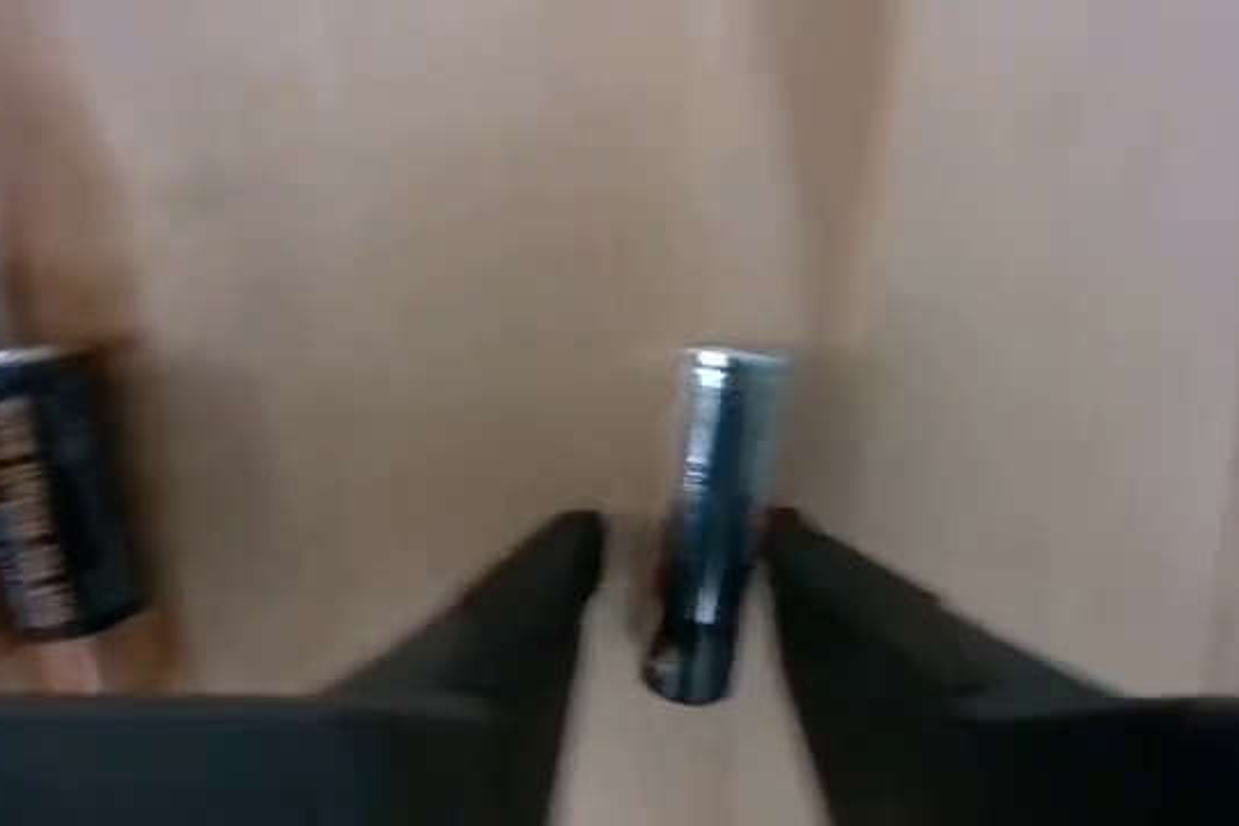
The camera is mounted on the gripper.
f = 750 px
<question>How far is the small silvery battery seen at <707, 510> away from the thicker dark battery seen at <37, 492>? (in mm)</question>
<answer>76 millimetres.</answer>
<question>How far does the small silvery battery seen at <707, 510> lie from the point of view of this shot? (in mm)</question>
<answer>90 millimetres.</answer>
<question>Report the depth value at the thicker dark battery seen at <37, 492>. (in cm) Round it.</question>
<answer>8 centimetres.</answer>
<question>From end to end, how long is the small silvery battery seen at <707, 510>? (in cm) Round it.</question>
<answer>5 centimetres.</answer>
